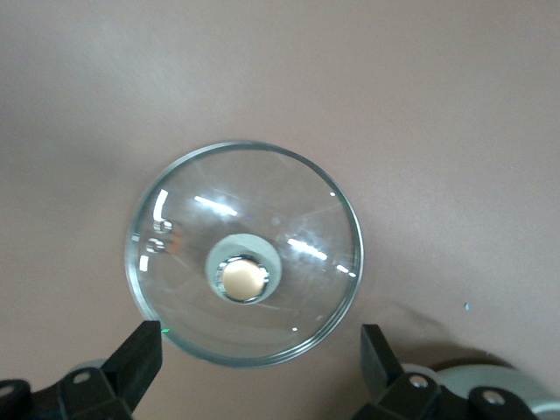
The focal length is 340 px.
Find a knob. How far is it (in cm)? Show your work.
Pixel: (243, 276)
Edges: (220, 280), (266, 280)
Span in pixels = 266 - 220 = 46 px
Actual span ~ 3.9 cm
Depth = focal length * actual span / span in pixels = 340 * 3.9 / 46 = 28.8 cm
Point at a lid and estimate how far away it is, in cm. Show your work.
Pixel: (289, 220)
Edges: (142, 201), (348, 309)
Span in pixels = sqrt((348 - 142)**2 + (309 - 201)**2) = 233 px
Actual span ~ 24.3 cm
Depth = focal length * actual span / span in pixels = 340 * 24.3 / 233 = 35.5 cm
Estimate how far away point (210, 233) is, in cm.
34.8
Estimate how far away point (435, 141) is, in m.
0.349
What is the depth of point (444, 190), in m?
0.357
